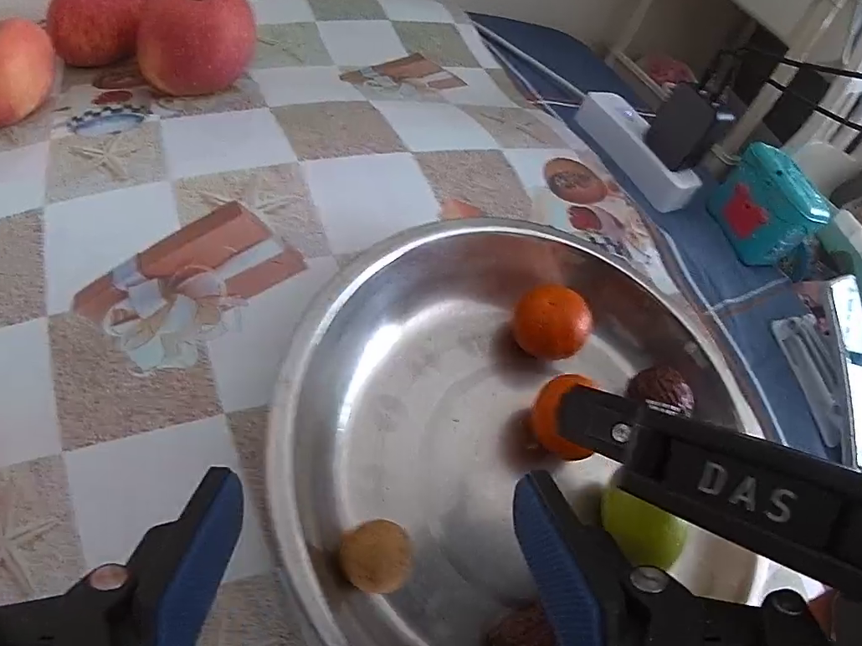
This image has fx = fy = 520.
Comparing how far the metal bowl at pixel [330, 371] and the small brown fruit at pixel [374, 556] are from the camera, the farther is the metal bowl.
The Euclidean distance from the metal bowl at pixel [330, 371] to the small brown fruit at pixel [374, 556] measures 7 centimeters.
